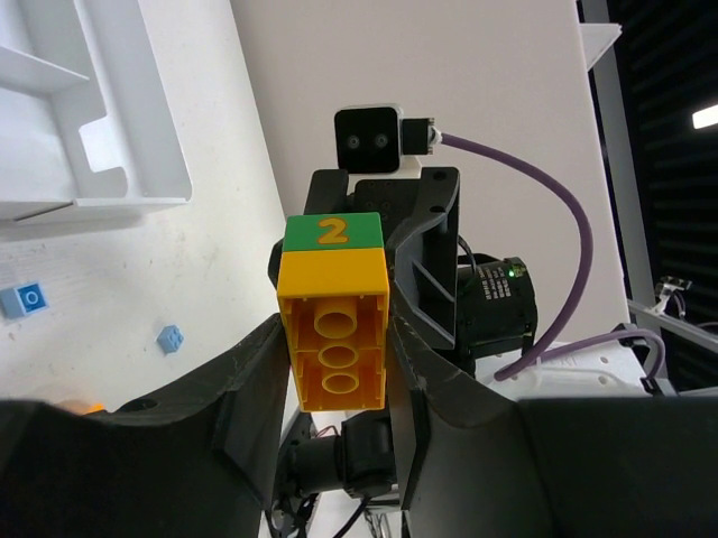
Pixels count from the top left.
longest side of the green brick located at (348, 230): 3.1 cm
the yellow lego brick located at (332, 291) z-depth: 12.4 cm
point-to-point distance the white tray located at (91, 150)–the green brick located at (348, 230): 26.0 cm
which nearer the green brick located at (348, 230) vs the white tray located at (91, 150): the green brick
